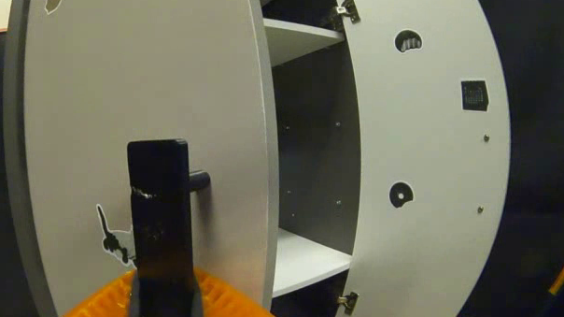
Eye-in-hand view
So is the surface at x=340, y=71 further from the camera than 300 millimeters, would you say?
yes
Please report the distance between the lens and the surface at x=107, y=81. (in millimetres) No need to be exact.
153
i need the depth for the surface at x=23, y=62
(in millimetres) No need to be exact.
194
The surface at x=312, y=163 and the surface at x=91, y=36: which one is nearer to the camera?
surface at x=91, y=36
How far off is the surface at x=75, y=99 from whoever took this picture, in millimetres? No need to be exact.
167
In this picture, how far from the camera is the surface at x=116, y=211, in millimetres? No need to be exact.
159
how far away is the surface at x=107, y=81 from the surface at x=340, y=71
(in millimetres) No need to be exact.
439
